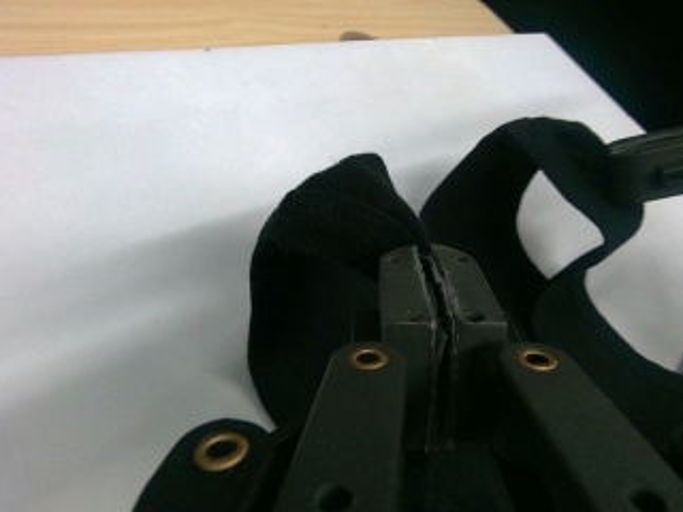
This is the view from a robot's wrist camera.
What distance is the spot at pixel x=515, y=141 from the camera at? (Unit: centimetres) The camera is 19.6 centimetres from the spot at pixel x=515, y=141.
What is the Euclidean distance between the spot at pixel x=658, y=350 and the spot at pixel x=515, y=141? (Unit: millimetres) Around 168 millimetres.
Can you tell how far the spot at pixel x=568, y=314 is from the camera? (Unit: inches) The camera is 9.6 inches from the spot at pixel x=568, y=314.
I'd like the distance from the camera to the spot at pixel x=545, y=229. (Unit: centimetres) Estimated at 28.2 centimetres.
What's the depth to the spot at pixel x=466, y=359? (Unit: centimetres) Maybe 7.9 centimetres.
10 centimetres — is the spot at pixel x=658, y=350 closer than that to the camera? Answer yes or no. no
